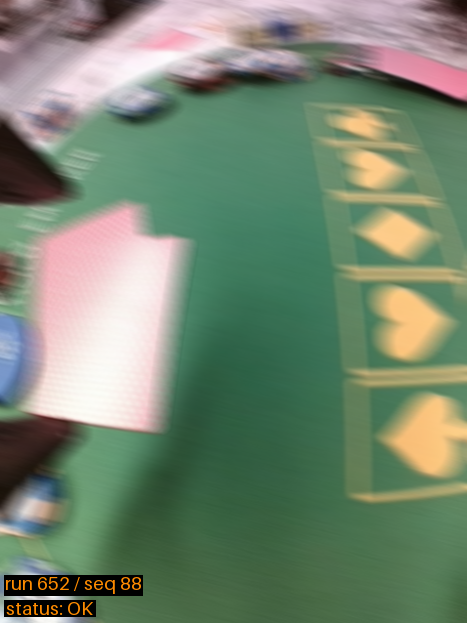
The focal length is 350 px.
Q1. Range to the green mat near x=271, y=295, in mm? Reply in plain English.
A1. Its depth is about 142 mm.

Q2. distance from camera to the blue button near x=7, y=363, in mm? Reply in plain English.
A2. Around 140 mm.

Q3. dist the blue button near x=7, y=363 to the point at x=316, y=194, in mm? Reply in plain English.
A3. Around 169 mm.

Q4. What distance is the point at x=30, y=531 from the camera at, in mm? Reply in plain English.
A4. I'd estimate 102 mm.

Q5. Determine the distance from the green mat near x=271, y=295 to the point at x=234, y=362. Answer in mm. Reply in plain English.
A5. Around 31 mm.

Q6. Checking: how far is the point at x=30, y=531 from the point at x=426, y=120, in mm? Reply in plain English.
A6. Looks like 308 mm.

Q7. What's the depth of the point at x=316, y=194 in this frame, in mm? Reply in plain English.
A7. The camera is 165 mm from the point at x=316, y=194.

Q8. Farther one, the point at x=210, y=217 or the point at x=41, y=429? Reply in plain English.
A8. It's the point at x=210, y=217.

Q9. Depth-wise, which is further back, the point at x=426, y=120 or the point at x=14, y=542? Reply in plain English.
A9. The point at x=426, y=120 lies farther out.

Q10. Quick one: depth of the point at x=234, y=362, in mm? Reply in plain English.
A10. About 131 mm.

